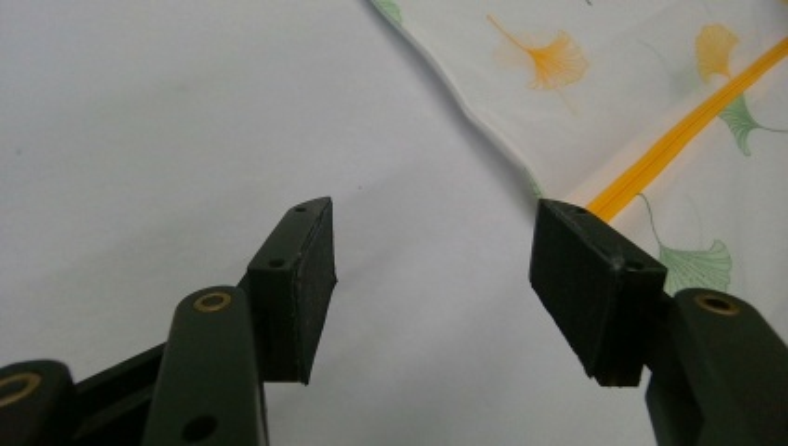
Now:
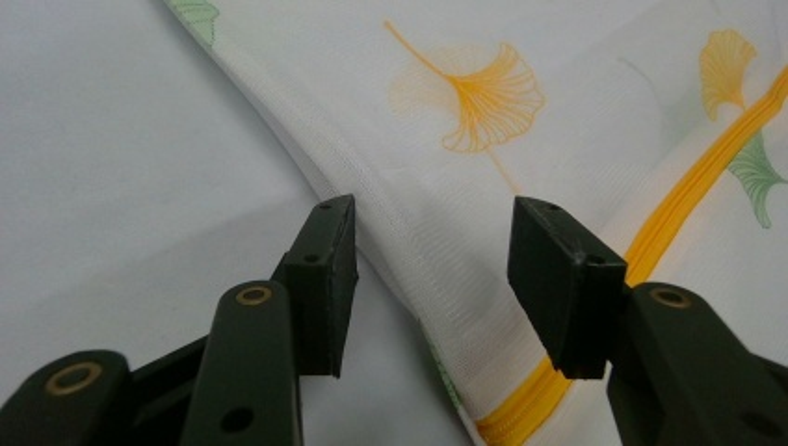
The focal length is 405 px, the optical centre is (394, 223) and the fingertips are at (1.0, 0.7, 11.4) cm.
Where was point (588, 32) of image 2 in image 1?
[617, 24]
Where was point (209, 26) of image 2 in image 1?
[396, 14]
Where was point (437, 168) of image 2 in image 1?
[525, 97]
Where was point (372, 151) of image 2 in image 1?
[487, 88]
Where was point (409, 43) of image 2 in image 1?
[503, 28]
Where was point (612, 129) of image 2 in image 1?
[635, 85]
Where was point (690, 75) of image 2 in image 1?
[689, 53]
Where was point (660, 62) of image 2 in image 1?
[669, 45]
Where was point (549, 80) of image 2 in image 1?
[592, 53]
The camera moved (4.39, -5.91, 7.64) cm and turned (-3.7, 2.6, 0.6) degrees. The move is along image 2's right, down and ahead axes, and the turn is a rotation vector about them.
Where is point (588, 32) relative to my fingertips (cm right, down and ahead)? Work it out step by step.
Same point in image 1: (617, 24)
Lens distortion: small
With the camera's turn undone = (617, 24) rotated by (3.7, -2.6, -0.6) degrees = (599, -7)
Shift in y = -7 - 32 = -39 px
Pixels from centre = -7 - 223 = -230 px
Depth = (focal length × move down - pixels from centre × move ahead) / shift = (405 × (-5.91) - (-230) × 7.64) / (-39) = (-2393.55 - (-1757.2)) / (-39) = -636.35 / (-39) = 16.3 cm
Right of the camera = (x - centre x) × depth / focal length = (588 - 394) × 16.3 / 405 = 7.8 cm
Down from the camera = (y - centre y) × depth / focal length = (32 - 223) × 16.3 / 405 = -7.7 cm
Offset = (right, down, depth) - fingertips = (7.8, -7.7, 16.3) - (1.0, 0.7, 11.4) = (6.8, -8.4, 4.9) cm
Is that point where the fingertips would close? no
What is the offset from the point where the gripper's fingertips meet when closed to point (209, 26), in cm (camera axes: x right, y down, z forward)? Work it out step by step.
Same point in image 1: (396, 14)
Lens distortion: small
With the camera's turn undone = (396, 14) rotated by (3.7, -2.6, -0.6) degrees = (375, -20)
Shift in x = 375 - 209 = 166 px
Pixels from centre = 375 - 394 = -19 px
Depth = (focal length × move right - pixels from centre × move ahead) / shift = (405 × 4.39 - (-19) × 7.64) / 166 = (1777.95 - (-145.16)) / 166 = 1923.11 / 166 = 11.6 cm
Right of the camera = (x - centre x) × depth / focal length = (209 - 394) × 11.6 / 405 = -5.3 cm
Down from the camera = (y - centre y) × depth / focal length = (26 - 223) × 11.6 / 405 = -5.6 cm
Offset = (right, down, depth) - fingertips = (-5.3, -5.6, 11.6) - (1.0, 0.7, 11.4) = (-6.3, -6.3, 0.2) cm
Is that point where the fingertips would close? no
